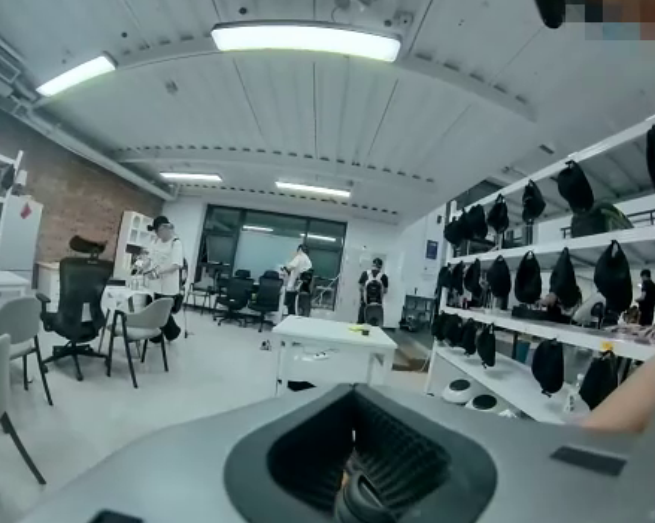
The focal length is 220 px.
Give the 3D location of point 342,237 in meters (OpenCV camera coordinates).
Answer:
(0.318, -0.519, 4.837)

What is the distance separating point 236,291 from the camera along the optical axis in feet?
14.66

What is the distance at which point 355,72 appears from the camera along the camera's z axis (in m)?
1.63

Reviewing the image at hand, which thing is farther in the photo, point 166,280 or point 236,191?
point 236,191

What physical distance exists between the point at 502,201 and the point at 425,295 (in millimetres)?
3599

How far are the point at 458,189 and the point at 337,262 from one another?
2753 millimetres

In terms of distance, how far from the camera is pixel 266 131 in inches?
107.50

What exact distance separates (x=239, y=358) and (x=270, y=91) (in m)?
3.02

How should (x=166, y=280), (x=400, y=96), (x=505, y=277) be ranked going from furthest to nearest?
(x=166, y=280), (x=400, y=96), (x=505, y=277)

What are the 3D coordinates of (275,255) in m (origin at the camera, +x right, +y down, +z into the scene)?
(-1.134, -0.135, 4.868)

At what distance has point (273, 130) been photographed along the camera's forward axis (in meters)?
2.69

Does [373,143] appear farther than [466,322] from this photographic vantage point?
Yes

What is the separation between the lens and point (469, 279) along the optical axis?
55.11 inches

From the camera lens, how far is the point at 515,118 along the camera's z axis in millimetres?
1363

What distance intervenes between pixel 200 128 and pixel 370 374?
364.7 centimetres

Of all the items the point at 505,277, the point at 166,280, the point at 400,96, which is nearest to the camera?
the point at 505,277

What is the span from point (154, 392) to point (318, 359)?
198.8cm

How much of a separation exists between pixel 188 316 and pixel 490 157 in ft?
18.32

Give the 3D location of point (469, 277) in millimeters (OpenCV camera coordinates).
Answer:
(993, 107, 1403)

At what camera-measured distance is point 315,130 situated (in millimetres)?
2587

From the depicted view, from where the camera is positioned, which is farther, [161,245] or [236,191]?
[236,191]

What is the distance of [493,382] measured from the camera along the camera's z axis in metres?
1.03

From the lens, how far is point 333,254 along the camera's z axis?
483.2cm
